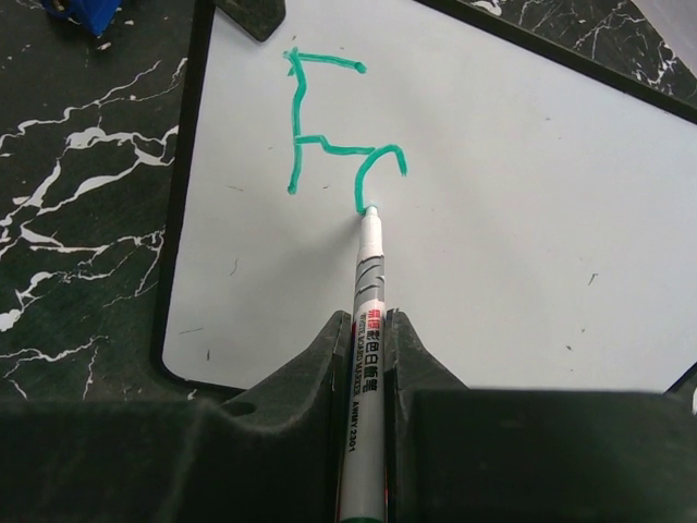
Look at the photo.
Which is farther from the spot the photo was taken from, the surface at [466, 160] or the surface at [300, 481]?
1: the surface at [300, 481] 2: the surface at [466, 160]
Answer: 2: the surface at [466, 160]
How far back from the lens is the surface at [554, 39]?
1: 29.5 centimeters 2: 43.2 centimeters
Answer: 2: 43.2 centimeters
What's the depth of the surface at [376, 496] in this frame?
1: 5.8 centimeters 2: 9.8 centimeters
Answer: 2: 9.8 centimeters
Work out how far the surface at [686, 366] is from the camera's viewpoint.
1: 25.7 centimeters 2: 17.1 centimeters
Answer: 1: 25.7 centimeters
